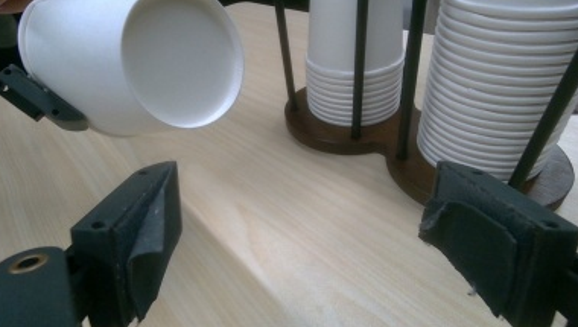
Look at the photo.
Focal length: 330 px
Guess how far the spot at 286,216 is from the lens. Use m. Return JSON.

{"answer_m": 0.21}

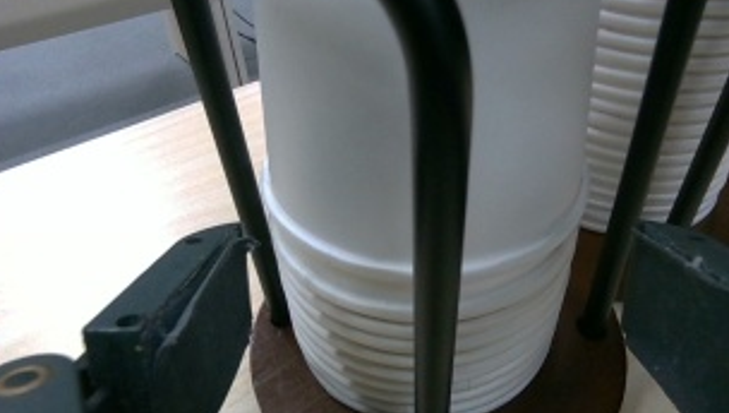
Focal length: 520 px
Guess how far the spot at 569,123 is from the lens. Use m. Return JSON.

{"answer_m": 0.09}

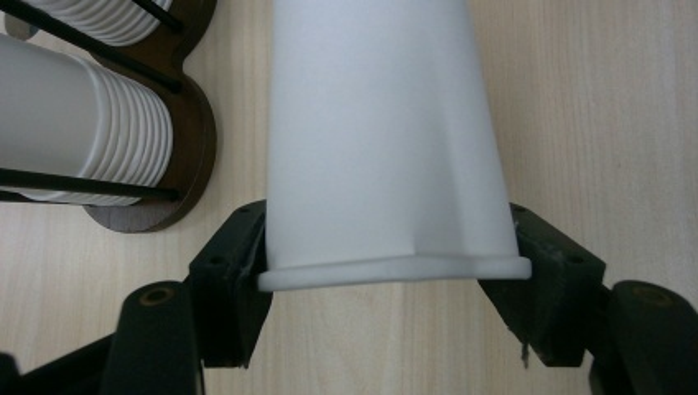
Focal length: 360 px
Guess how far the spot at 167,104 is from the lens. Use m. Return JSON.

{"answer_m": 0.21}

